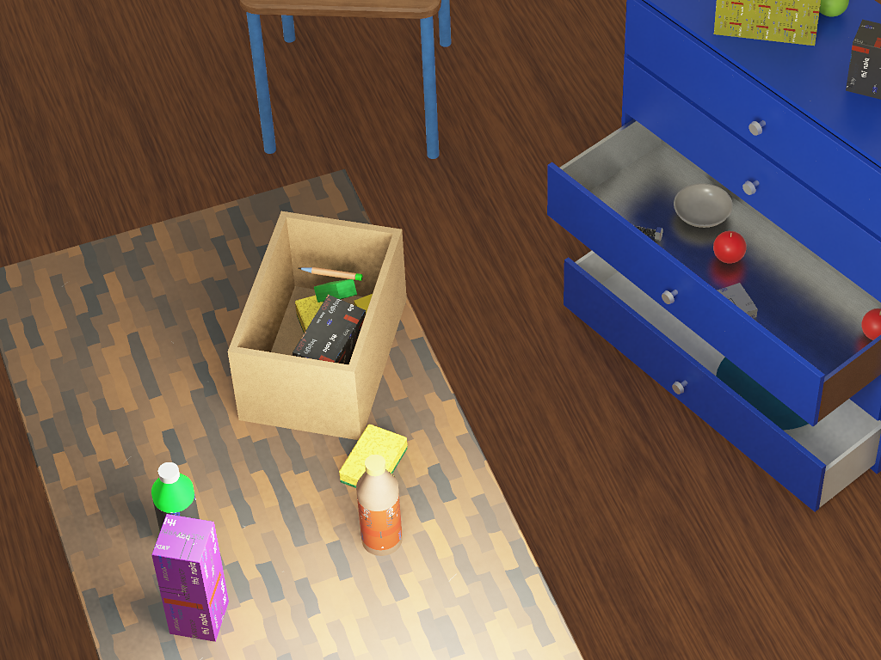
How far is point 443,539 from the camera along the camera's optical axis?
3.384 meters

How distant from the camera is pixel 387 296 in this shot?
353.8 cm

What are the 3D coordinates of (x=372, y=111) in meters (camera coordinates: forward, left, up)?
(5.280, 0.161, 0.516)

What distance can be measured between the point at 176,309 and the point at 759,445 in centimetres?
137.7

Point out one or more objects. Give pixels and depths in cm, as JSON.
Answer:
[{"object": "bottle", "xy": [378, 508], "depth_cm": 327.4}, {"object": "box", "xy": [190, 577], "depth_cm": 315.6}]

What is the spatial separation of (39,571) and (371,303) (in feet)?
4.326

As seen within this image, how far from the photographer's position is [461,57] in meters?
5.391

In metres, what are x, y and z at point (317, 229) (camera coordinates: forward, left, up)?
(3.598, 0.197, 0.161)

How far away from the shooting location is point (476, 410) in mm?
4690

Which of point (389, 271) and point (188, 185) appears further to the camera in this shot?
point (188, 185)

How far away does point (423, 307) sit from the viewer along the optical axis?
488.0 centimetres

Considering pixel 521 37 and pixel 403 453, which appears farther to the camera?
pixel 521 37

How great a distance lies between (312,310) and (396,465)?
12.72 inches

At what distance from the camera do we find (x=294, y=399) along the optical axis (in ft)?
11.377

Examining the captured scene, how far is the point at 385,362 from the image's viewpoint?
11.833 feet

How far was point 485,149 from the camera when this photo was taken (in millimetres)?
5185

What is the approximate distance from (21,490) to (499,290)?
3.660ft

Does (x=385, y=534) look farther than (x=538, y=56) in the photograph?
No
